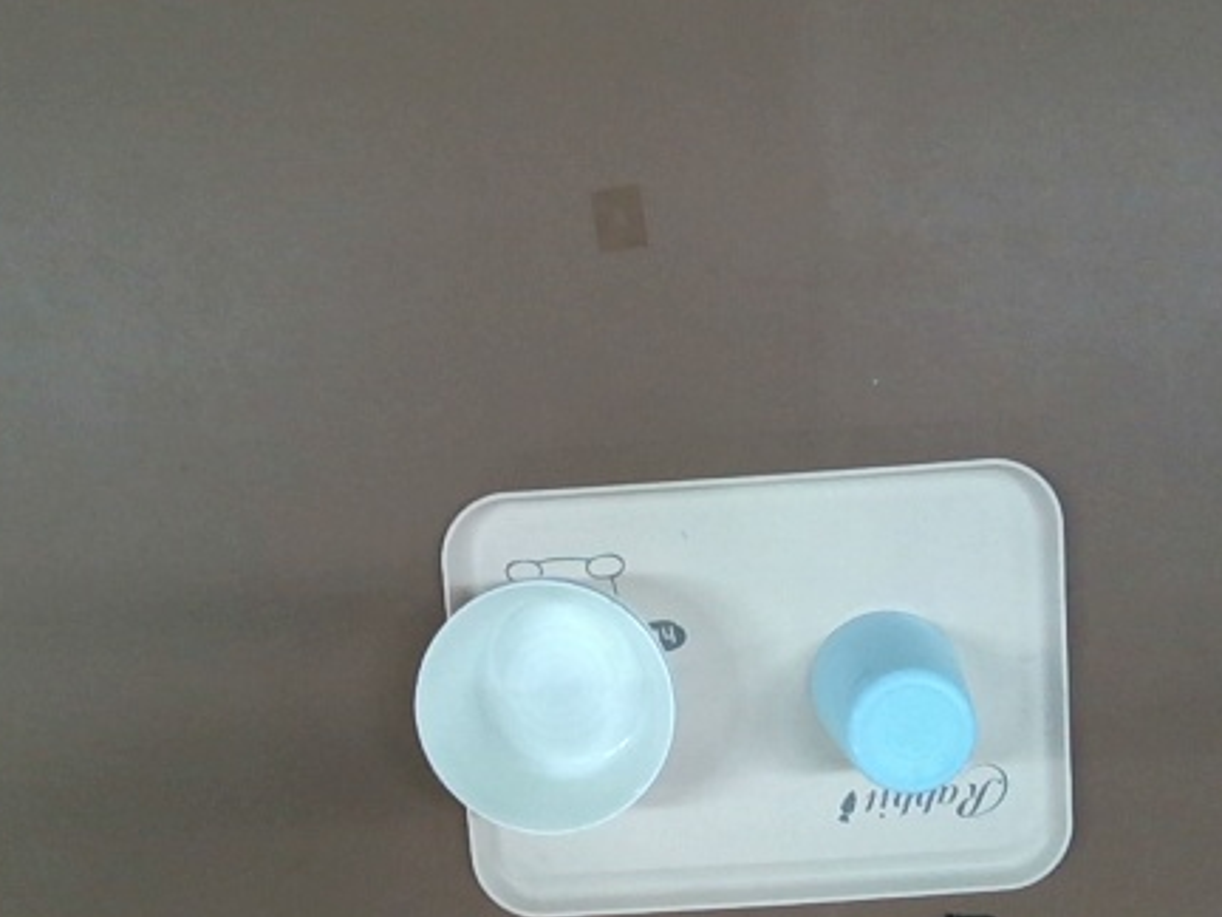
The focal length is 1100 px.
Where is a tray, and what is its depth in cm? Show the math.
Location: (742, 570)
Edge pixels: (748, 479), (776, 903)
Apparent span = sqrt((776 - 748)^2 + (903 - 479)^2) = 425 px
Physical span: about 22.0 cm
Depth = focal length * physical span / apparent span = 1100 * 22.0 / 425 = 56.9 cm
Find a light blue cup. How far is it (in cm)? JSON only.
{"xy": [892, 703], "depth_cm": 46.5}
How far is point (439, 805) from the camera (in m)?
0.566
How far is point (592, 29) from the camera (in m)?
0.519
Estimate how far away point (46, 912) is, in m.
0.578
